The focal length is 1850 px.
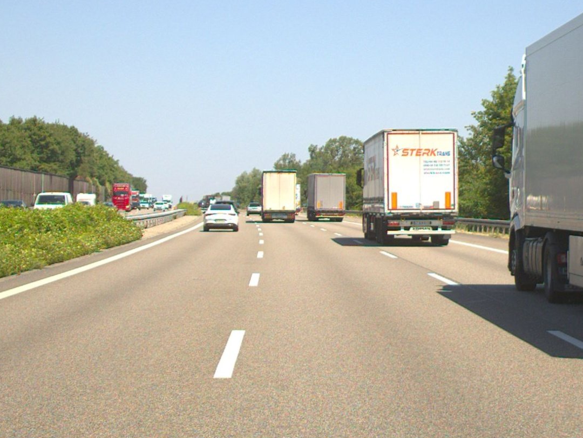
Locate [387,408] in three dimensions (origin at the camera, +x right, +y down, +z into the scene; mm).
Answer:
(719, 1406, 13800)

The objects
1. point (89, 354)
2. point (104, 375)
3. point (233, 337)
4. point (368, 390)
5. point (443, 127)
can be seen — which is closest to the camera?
point (368, 390)

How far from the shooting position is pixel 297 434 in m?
12.3

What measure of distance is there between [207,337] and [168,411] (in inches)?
280

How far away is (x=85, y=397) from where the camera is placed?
576 inches

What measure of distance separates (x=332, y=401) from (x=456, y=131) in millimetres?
49054

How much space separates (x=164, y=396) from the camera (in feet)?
48.2

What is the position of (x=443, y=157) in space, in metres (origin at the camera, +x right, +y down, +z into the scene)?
(5.18, -2.08, 62.72)

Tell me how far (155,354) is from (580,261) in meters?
9.29

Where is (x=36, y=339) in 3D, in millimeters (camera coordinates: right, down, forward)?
(-2817, 1324, 20535)

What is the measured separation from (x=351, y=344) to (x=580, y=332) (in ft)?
11.0

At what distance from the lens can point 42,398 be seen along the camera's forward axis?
14.6 meters

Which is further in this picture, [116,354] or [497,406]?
[116,354]

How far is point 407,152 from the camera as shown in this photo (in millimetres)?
62503

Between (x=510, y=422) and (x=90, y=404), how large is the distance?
133 inches

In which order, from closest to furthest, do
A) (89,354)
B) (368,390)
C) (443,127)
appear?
(368,390) < (89,354) < (443,127)

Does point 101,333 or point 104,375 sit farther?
point 101,333

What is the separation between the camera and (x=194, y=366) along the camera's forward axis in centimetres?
1734

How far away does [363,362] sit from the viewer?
1786 cm

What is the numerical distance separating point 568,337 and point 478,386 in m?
5.83

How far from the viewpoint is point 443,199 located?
206ft

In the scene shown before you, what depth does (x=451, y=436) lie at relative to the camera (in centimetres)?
1220
